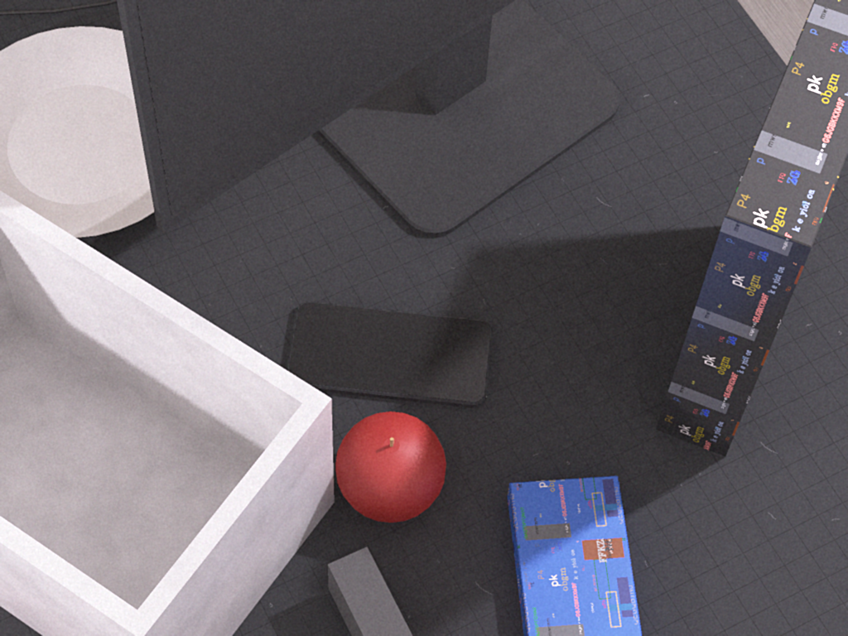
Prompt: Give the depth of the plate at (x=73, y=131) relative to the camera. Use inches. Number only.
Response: 59.8

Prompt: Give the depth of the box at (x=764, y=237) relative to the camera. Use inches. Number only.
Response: 45.1

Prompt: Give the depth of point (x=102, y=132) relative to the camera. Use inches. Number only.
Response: 59.8

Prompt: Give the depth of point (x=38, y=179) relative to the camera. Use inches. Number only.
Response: 58.8

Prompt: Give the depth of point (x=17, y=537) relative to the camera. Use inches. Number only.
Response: 46.0

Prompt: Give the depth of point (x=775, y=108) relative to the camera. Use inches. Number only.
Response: 46.6

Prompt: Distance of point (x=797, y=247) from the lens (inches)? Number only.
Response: 44.9

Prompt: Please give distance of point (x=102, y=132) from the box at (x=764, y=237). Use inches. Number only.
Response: 24.0

